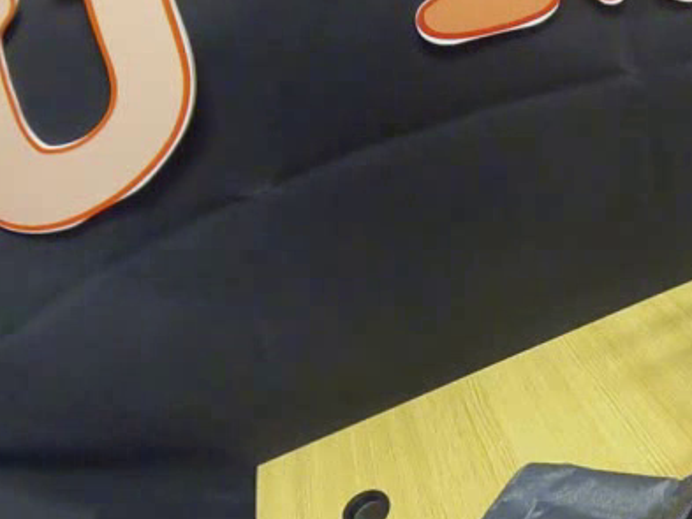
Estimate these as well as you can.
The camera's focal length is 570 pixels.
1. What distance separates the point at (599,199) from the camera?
0.546 meters
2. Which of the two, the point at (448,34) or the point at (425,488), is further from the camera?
The point at (425,488)
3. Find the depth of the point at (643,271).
0.600 meters
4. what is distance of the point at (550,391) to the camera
0.577 meters
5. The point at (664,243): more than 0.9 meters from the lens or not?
No
